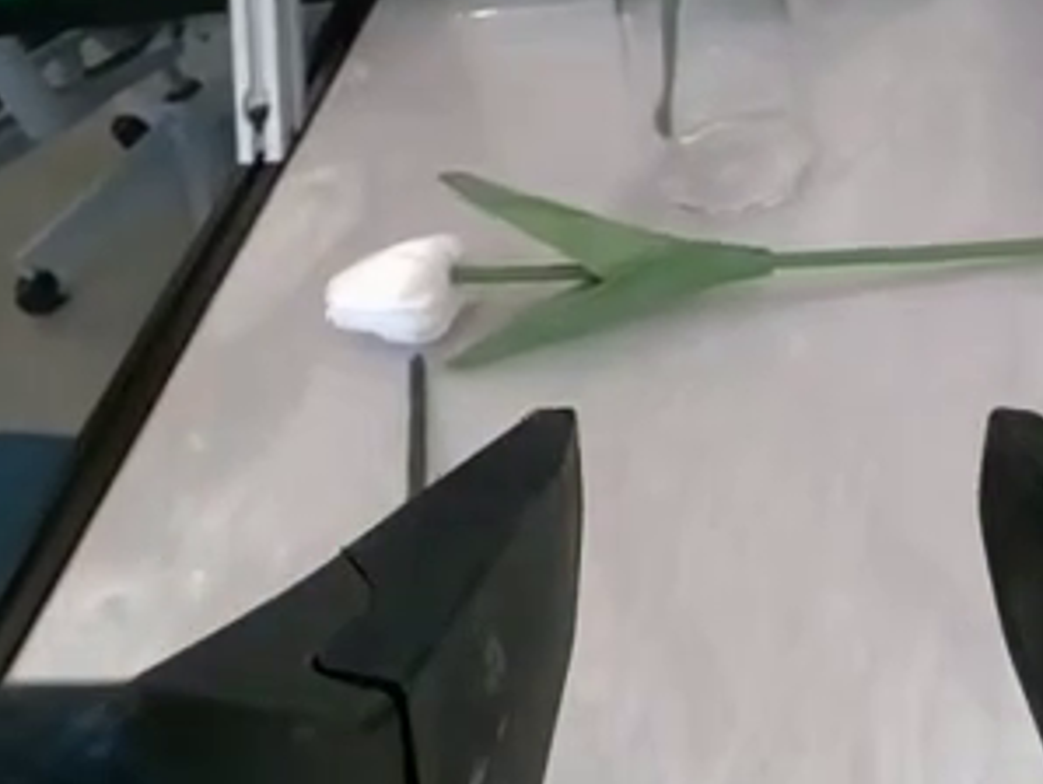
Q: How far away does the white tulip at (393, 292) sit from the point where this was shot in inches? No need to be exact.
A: Looks like 13 inches.
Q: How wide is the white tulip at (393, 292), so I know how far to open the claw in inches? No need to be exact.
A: 1 inch
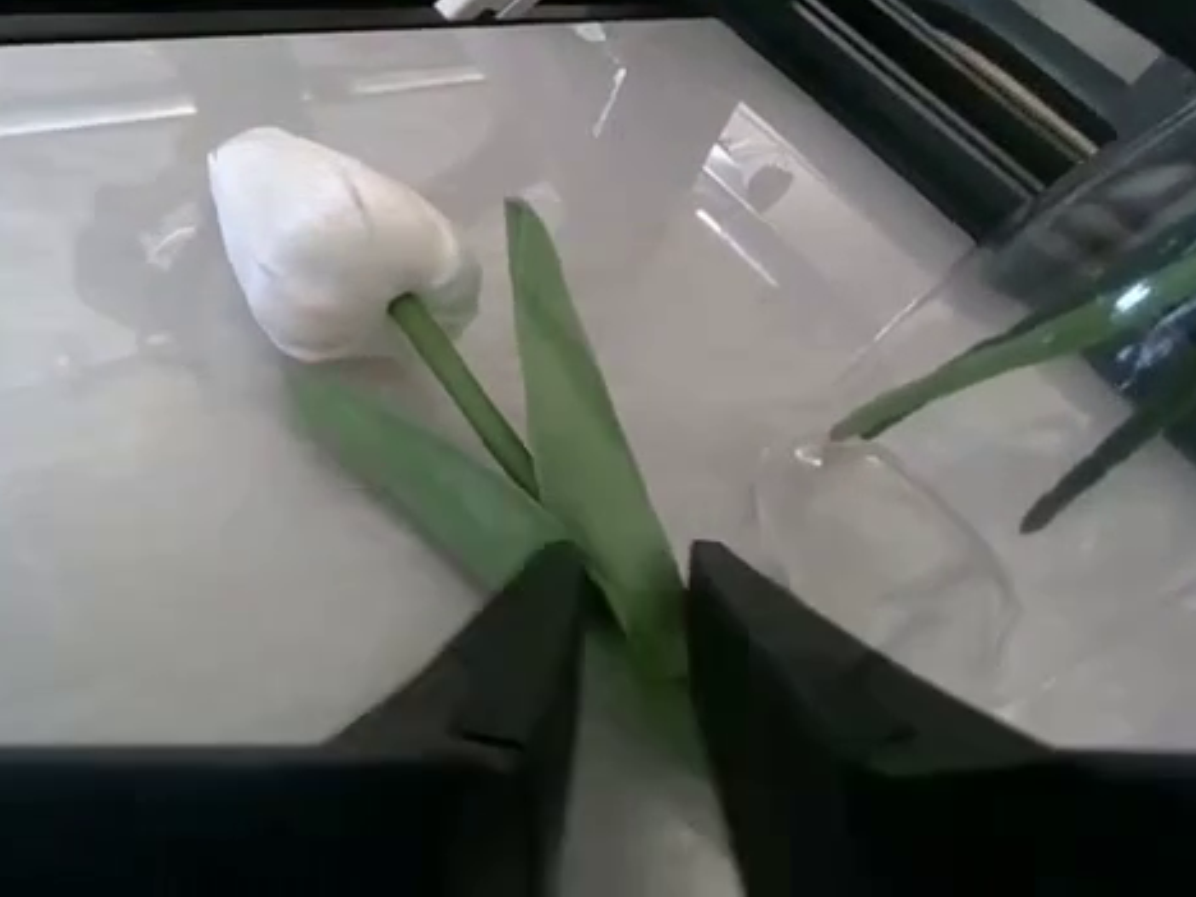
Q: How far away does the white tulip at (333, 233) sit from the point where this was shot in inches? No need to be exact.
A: Looks like 4 inches.
